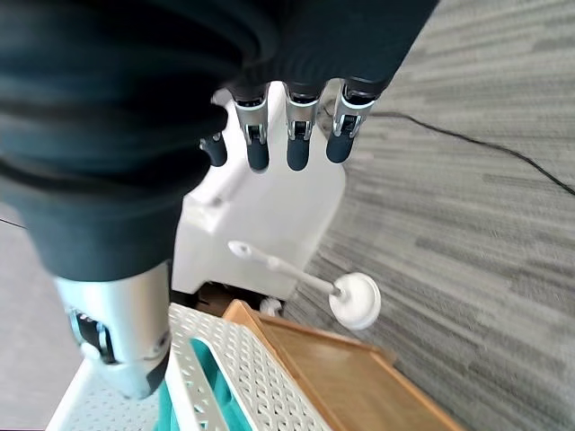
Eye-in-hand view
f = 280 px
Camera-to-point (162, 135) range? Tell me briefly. The depth is 4.9 cm.
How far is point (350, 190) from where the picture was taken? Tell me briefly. The depth is 87.7 cm.
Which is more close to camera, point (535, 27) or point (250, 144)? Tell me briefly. It's point (250, 144).
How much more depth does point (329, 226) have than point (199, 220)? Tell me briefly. by 26.4 cm
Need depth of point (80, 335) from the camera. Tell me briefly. Maybe 6.3 cm.
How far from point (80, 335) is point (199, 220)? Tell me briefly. approx 53.2 cm
